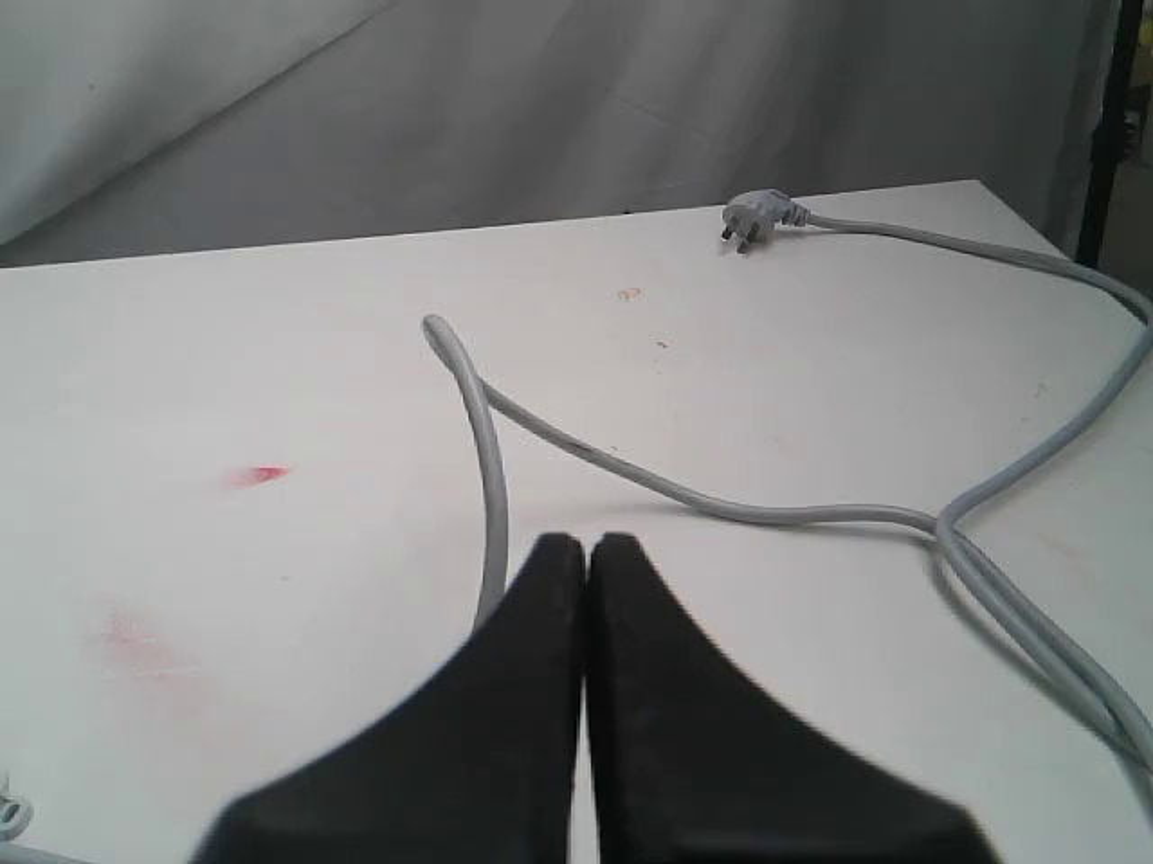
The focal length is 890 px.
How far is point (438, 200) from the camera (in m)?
0.98
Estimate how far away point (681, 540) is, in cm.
38.5
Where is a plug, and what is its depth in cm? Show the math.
Location: (755, 220)
Edge pixels: (721, 233), (795, 199)
Apparent size = √((795 - 721)² + (233 - 199)²) = 81 px
Physical size ≈ 5.6 cm
Depth = focal length × physical size / apparent size = 890 × 5.6 / 81 = 61.5 cm
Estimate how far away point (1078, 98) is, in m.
0.92
